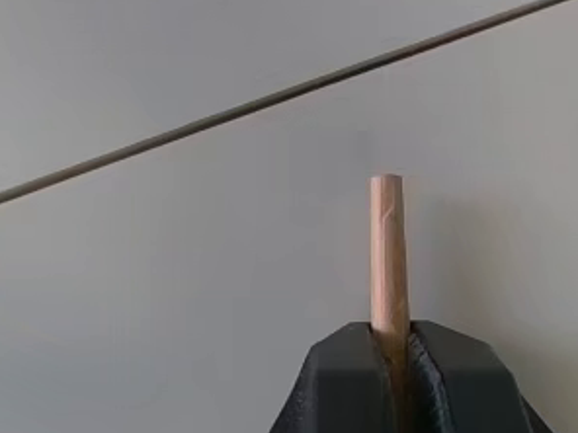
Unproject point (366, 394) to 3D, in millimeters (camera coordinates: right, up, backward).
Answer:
(7, -17, -73)

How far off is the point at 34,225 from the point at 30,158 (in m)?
0.01

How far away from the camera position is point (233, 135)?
118 mm

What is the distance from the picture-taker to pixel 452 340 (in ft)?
0.28

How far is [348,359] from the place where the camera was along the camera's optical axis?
0.08 metres

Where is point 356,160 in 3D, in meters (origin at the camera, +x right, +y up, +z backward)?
(0.010, 0.008, -0.117)

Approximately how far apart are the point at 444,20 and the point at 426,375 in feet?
0.22

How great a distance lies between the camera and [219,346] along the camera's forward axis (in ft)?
0.35

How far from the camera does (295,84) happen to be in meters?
0.12

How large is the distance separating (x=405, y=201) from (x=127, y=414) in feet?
0.16

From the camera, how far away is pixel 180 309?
0.11 metres

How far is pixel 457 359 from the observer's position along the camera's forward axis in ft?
0.26

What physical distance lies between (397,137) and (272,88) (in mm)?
21

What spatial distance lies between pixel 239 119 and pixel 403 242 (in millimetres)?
32

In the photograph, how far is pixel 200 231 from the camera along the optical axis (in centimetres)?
11.2

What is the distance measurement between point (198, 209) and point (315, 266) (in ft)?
0.06

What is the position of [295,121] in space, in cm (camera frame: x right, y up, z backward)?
(0.1, 1.4, -11.9)

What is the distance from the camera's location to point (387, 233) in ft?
0.35
